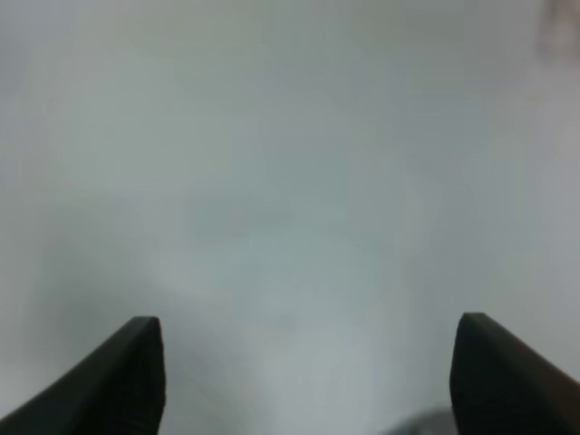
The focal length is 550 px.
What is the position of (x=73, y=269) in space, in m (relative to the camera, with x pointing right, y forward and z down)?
(-0.123, 0.307, 0.027)

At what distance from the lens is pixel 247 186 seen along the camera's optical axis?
29.8 cm

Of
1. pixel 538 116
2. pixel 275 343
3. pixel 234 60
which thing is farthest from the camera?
pixel 275 343

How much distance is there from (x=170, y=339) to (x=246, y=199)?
3.97 inches

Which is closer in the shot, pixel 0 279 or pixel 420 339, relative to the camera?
pixel 0 279

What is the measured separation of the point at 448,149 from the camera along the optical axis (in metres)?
0.302

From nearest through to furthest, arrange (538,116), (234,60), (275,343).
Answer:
(234,60), (538,116), (275,343)

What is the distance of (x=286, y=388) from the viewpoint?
35.7 centimetres

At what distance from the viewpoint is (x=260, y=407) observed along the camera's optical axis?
14.21 inches

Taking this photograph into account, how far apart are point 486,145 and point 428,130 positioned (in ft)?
0.114

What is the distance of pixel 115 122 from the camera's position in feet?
0.907

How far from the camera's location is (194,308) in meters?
0.325

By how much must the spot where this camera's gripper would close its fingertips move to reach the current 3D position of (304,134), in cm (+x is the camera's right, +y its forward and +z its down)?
(0.2, 16.6, -7.6)

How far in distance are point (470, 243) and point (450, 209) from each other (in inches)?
1.05

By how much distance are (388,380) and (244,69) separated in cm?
21.9

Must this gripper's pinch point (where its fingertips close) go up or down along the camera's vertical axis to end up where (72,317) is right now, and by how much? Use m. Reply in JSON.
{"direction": "down", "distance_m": 0.025}

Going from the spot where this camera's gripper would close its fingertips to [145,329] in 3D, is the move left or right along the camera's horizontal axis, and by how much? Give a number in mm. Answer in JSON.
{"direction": "left", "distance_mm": 34}

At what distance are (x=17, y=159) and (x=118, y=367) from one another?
0.720 ft

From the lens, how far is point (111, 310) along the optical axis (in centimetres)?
32.0

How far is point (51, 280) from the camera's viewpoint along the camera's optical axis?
0.308 meters

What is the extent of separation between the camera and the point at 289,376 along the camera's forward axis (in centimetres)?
35.4

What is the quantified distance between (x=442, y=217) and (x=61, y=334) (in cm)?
23.2

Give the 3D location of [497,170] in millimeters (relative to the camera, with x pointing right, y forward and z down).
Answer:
(114, 311, -28)

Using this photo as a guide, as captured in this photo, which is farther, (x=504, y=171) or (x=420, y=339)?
(x=420, y=339)

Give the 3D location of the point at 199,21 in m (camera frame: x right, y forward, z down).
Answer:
(-0.045, 0.261, -0.094)

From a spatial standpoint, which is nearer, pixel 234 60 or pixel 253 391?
pixel 234 60

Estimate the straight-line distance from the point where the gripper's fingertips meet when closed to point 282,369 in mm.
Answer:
236
